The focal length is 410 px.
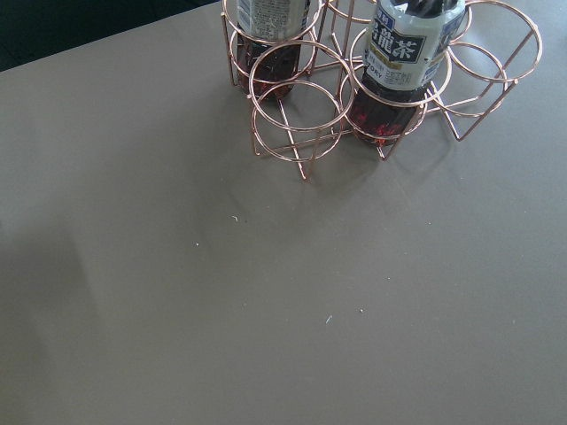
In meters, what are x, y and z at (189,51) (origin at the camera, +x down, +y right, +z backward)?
(-0.189, -0.110, -0.478)

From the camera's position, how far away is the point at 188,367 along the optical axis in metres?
0.381

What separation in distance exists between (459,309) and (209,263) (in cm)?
25.0

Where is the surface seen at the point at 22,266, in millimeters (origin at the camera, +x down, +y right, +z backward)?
(51, -255, -401)

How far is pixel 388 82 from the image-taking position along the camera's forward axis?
0.343 metres

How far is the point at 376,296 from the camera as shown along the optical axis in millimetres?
406

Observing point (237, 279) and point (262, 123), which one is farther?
point (262, 123)

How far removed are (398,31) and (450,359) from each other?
0.295 metres

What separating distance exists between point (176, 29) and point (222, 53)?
0.211ft

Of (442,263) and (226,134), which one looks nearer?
(442,263)

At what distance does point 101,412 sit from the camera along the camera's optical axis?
36.7 centimetres

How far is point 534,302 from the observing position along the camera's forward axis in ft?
1.344

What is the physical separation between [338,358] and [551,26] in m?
0.480

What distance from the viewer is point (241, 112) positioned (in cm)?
45.9

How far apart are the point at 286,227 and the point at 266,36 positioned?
0.181m

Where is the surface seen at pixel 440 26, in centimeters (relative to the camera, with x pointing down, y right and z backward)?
(-13.0, 10.8, -28.4)

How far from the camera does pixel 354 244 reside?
16.53 inches

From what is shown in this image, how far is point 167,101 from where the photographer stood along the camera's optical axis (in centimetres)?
45.9

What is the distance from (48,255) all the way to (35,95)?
18.5 cm

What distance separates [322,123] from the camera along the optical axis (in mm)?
458
